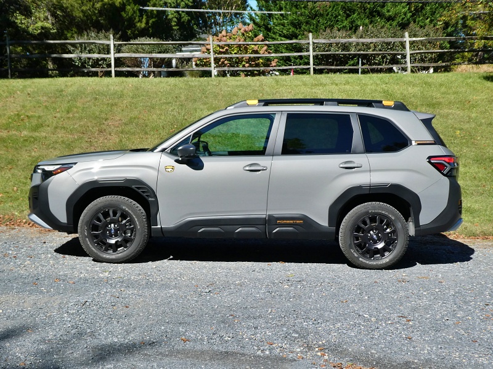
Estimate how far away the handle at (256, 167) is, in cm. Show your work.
Endpoints: (243, 167), (267, 167)
Actual size ≈ 24.6 cm
Apparent size = 267 - 243 = 24 px
Focal length ≈ 670 px
Distance = focal length * actual size / apparent size = 670 * 24.6 / 24 = 686.8 cm
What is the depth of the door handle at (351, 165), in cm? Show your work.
Endpoints: (338, 165), (362, 165)
Actual size ≈ 23.9 cm
Apparent size = 362 - 338 = 24 px
Distance = focal length * actual size / apparent size = 670 * 23.9 / 24 = 667.2 cm
